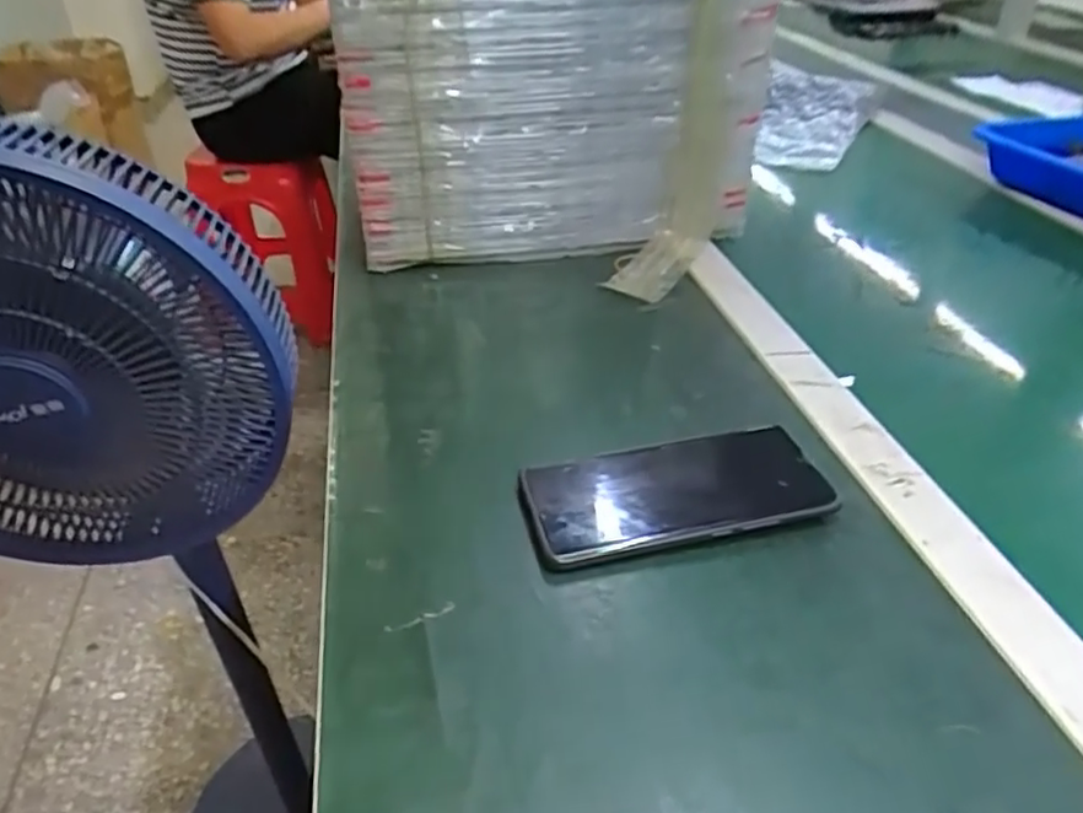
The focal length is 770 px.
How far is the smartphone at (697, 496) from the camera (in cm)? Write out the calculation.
Edge pixels: (529, 522), (814, 467)
True size across the view ~ 16.0 cm
Size in the image = sqrt((814 - 529)**2 + (522 - 467)**2) = 290 px
Depth = focal length * true size / size in the image = 770 * 16.0 / 290 = 42.5 cm
